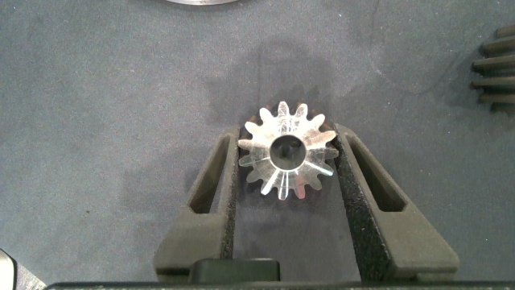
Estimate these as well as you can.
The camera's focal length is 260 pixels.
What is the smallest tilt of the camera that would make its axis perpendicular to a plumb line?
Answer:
76 degrees
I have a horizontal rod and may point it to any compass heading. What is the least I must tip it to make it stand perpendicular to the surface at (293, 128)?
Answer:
69 degrees
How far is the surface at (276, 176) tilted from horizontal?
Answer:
10 degrees
